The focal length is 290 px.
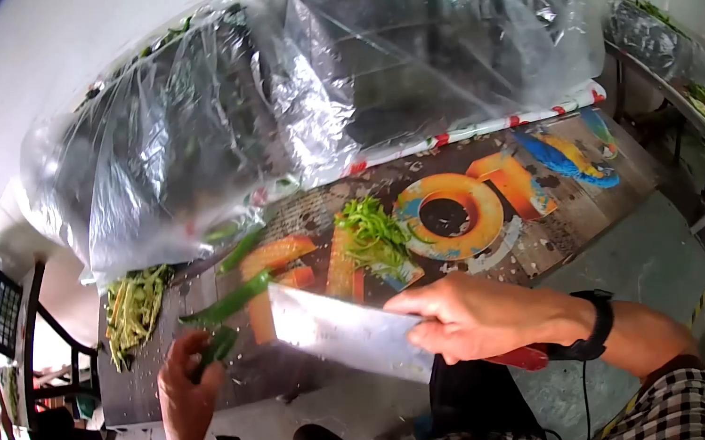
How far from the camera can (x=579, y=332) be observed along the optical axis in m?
0.15

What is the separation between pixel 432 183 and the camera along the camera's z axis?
407 millimetres

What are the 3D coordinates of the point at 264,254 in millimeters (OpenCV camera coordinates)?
(-124, 48, 393)

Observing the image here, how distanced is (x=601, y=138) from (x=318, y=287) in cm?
60.1

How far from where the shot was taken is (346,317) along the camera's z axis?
263mm

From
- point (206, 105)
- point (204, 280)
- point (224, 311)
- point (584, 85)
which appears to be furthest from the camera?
point (584, 85)

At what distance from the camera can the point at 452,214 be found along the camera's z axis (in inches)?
14.62

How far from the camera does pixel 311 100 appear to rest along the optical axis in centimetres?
34.8

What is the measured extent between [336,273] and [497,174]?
277 mm

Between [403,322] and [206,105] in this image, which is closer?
[403,322]

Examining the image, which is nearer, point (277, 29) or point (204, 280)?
point (277, 29)

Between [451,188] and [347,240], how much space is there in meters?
0.17

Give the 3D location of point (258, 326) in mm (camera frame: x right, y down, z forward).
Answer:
(-119, 131, 332)

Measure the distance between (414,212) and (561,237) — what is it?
0.21m

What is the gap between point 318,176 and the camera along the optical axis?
1.353 ft

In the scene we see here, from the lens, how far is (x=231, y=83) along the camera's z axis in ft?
1.15

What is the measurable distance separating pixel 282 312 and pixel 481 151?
38.4cm

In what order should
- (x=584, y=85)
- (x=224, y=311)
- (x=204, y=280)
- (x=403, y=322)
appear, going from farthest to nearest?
1. (x=584, y=85)
2. (x=204, y=280)
3. (x=224, y=311)
4. (x=403, y=322)

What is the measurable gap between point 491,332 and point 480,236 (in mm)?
193

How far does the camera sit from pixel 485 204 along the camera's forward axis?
37.0 centimetres

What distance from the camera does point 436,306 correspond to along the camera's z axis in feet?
0.65

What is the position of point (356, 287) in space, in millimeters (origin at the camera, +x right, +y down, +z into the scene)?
(4, 80, 339)

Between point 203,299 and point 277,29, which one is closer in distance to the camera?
point 277,29
